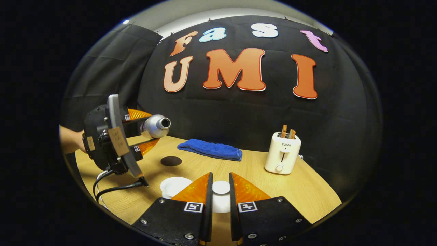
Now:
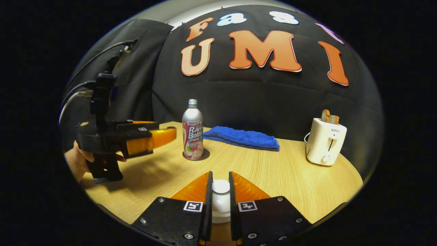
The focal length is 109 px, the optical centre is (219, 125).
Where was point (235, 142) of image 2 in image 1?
[204, 153]
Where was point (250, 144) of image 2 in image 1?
[215, 155]
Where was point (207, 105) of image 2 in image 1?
[183, 120]
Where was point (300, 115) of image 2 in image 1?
[264, 129]
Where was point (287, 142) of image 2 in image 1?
[252, 153]
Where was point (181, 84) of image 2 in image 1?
[163, 99]
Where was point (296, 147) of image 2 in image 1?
[258, 157]
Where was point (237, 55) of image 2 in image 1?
[210, 76]
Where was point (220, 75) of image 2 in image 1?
[195, 93]
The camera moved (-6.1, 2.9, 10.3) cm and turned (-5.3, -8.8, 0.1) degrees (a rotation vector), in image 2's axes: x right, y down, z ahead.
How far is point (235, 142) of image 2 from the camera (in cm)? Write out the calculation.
Same point in image 1: (204, 153)
Lens distortion: too large to triangulate
Depth by eye ≈ 45.3 cm
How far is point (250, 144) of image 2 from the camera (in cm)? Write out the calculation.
Same point in image 1: (215, 155)
Lens distortion: too large to triangulate
Depth by eye ≈ 42.0 cm
